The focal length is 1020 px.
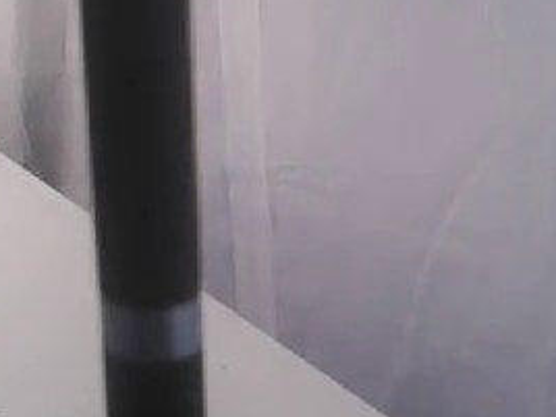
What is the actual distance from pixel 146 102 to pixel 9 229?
851mm

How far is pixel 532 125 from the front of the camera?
0.616 meters

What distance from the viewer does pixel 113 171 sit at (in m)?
0.088

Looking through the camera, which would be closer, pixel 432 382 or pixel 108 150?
pixel 108 150

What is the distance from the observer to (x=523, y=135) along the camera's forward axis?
62.3 cm

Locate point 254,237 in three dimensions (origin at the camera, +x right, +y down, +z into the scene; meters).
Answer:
(-0.021, 0.025, 0.898)

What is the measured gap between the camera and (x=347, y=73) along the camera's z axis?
73.8 cm

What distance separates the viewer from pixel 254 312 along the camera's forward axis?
0.926m

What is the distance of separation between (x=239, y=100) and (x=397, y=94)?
195mm

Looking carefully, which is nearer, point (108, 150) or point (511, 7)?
point (108, 150)

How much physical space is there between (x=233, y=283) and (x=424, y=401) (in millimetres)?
249

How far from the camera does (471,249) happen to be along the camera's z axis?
68.1cm

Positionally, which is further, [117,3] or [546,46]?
[546,46]

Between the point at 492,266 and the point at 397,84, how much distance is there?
13.5 centimetres

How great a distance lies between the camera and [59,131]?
1.194 m

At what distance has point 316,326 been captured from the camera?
847 millimetres

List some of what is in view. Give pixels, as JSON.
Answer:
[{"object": "narrow silver band", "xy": [154, 330]}]

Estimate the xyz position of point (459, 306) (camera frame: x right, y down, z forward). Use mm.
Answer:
(119, 65, 703)
